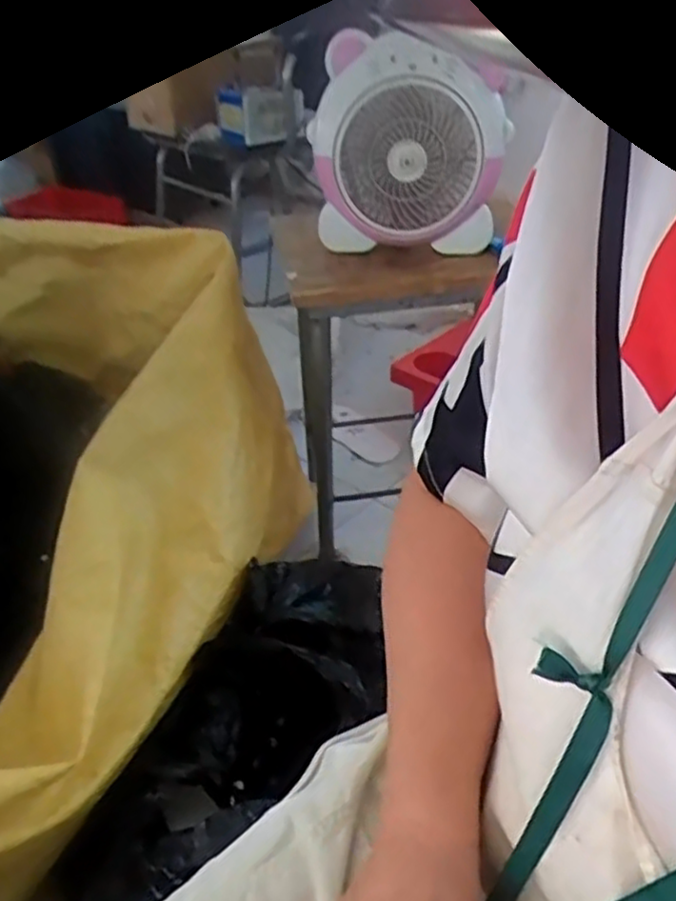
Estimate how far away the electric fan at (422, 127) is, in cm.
94.1
